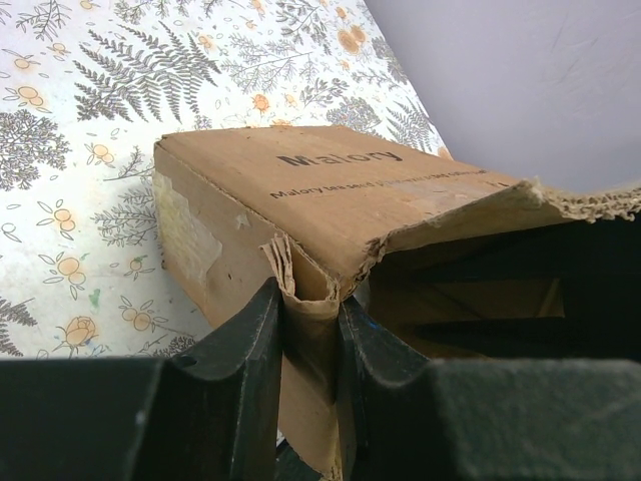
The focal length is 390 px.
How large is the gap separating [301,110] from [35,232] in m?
0.30

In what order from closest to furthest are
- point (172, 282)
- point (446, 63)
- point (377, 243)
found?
point (377, 243)
point (172, 282)
point (446, 63)

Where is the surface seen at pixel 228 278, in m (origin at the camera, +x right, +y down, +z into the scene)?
(-0.041, 0.017, 0.194)

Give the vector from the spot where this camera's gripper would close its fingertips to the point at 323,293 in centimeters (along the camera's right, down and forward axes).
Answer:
(0.5, -0.3, -2.6)

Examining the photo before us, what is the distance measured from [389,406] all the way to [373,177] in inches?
6.12

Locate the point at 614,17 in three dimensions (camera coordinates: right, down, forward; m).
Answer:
(0.394, -0.295, 0.508)

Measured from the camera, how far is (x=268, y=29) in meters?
0.47

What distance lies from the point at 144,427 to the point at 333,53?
0.58 meters

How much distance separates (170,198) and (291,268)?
0.460ft

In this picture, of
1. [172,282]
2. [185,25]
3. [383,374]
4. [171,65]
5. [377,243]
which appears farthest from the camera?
[185,25]

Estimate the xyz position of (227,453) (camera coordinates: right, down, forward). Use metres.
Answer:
(-0.014, 0.033, 0.062)

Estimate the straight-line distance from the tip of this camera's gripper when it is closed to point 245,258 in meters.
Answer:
0.04

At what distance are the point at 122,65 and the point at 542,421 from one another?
39.1 cm

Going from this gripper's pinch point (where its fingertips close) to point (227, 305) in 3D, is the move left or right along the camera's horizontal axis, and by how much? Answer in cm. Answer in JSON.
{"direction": "left", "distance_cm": 4.3}

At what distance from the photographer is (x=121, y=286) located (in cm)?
27.8

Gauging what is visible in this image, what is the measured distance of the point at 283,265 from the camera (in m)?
0.13

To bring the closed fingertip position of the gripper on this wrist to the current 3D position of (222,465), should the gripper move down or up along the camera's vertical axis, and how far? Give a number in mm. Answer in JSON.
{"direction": "down", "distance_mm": 18}

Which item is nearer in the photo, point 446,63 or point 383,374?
point 383,374

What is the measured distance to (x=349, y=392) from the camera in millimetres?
94

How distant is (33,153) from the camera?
0.883 ft

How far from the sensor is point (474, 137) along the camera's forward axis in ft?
2.20

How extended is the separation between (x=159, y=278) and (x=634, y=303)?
282 mm

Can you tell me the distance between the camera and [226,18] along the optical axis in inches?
16.97

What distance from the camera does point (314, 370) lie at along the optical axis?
125 mm

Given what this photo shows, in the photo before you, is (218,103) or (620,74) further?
(620,74)

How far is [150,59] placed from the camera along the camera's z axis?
13.91 inches

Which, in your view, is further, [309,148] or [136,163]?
[136,163]
